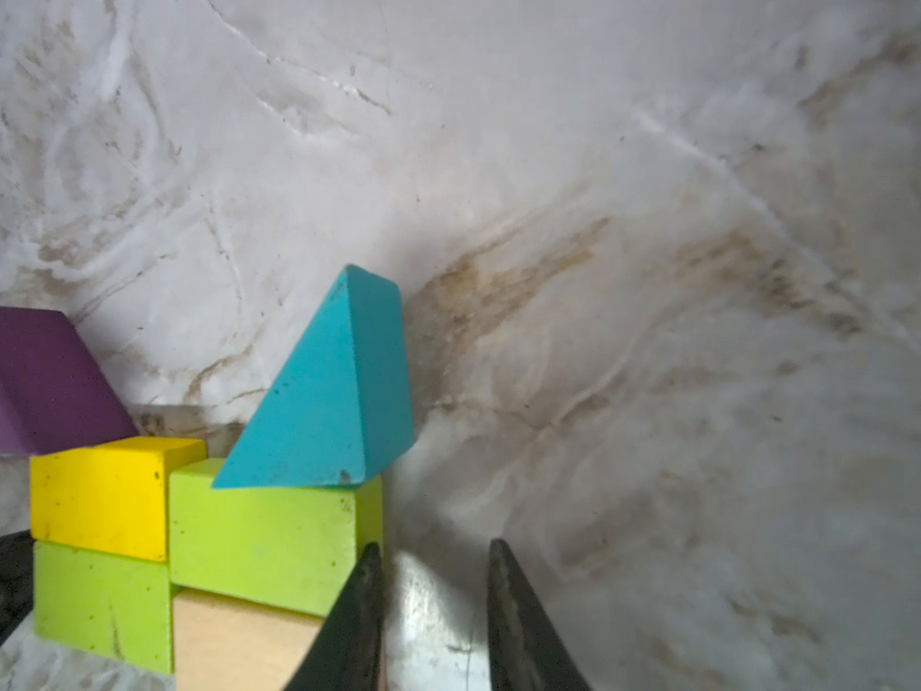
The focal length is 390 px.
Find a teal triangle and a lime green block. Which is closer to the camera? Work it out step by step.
Teal triangle: pixel (330, 428), depth: about 7.8 cm
Lime green block: pixel (269, 545), depth: about 9.9 cm
Depths: 7.8 < 9.9
Answer: teal triangle
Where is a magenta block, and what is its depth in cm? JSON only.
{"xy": [35, 401], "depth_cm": 11.6}
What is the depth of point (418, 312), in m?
0.104
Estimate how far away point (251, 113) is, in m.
0.121
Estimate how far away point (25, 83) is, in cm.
15.4
